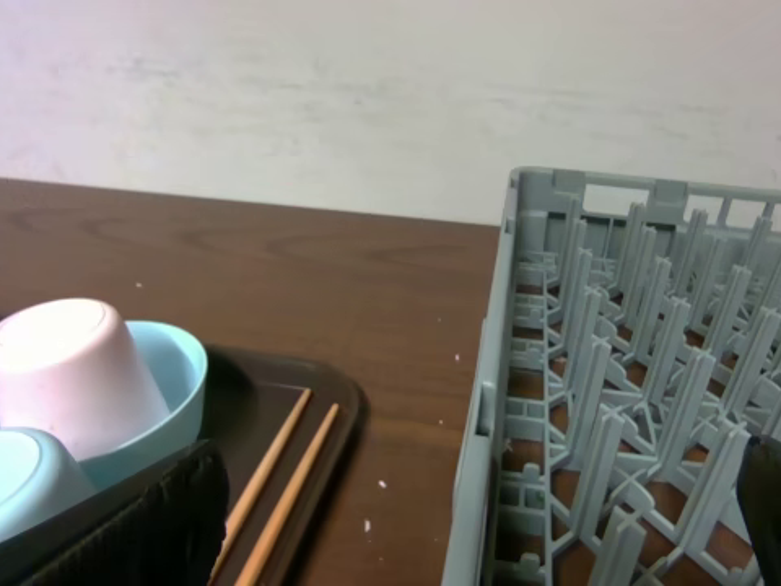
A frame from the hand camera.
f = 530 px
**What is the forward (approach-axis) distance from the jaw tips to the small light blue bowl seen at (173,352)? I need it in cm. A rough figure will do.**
19 centimetres.

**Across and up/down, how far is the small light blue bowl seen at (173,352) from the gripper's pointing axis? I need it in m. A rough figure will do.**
Left by 0.18 metres, then down by 0.09 metres.

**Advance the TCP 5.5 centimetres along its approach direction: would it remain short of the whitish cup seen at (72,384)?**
Yes.

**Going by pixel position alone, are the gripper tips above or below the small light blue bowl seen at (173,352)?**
Below.

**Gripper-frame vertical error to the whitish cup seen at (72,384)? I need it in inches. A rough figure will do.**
Down by 3 inches.

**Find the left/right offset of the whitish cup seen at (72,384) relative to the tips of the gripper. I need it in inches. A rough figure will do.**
Left by 7 inches.

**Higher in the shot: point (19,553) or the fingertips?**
The fingertips.

